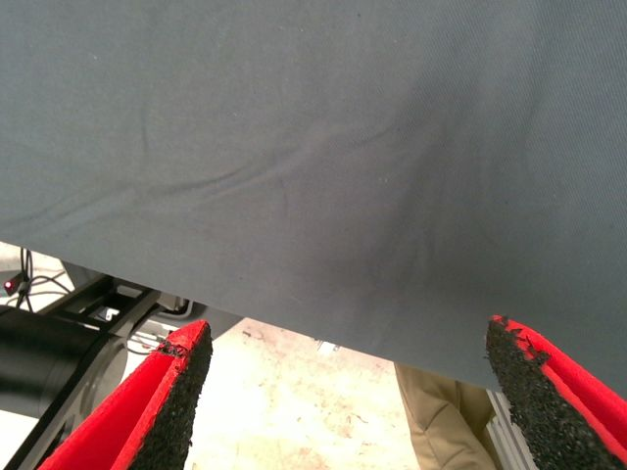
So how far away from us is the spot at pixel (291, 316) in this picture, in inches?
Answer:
9.9 inches, roughly.
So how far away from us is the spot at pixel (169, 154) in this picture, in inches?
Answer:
8.1 inches, roughly.
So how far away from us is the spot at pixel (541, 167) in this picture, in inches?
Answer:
8.0 inches, roughly.
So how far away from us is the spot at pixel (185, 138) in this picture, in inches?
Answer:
7.9 inches, roughly.
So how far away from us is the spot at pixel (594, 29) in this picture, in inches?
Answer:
6.8 inches, roughly.
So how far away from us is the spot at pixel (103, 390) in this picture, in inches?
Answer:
19.5 inches, roughly.
